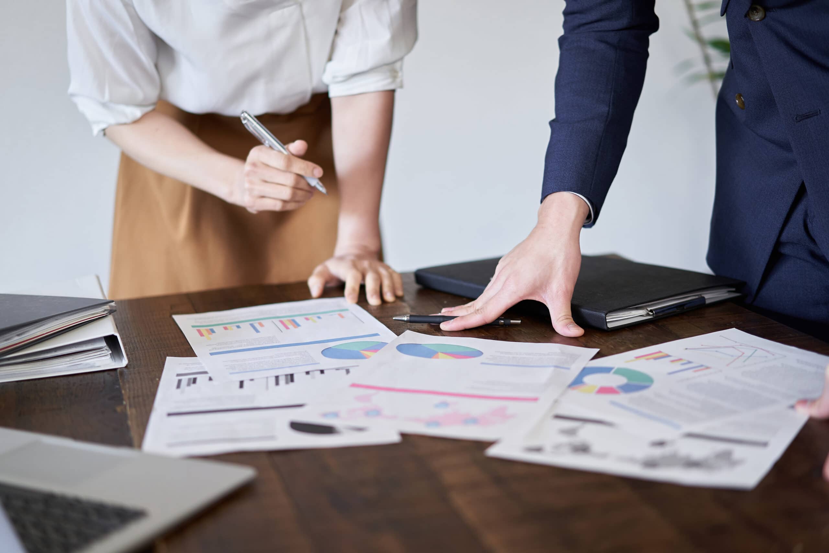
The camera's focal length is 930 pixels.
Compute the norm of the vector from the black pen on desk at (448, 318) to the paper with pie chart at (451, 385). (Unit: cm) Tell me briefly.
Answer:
Straight line: 18.9 centimeters.
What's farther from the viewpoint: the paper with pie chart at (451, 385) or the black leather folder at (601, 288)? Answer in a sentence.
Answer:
The black leather folder sits farther back.
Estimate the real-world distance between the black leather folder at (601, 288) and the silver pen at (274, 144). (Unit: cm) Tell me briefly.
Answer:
About 45.1 centimeters apart.
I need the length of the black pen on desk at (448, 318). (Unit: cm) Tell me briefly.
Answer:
Roughly 13.5 centimeters at its longest.
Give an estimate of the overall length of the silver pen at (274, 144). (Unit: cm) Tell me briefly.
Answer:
Estimated 14.8 centimeters.
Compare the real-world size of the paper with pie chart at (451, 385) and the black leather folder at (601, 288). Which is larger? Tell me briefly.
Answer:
Probably the black leather folder.
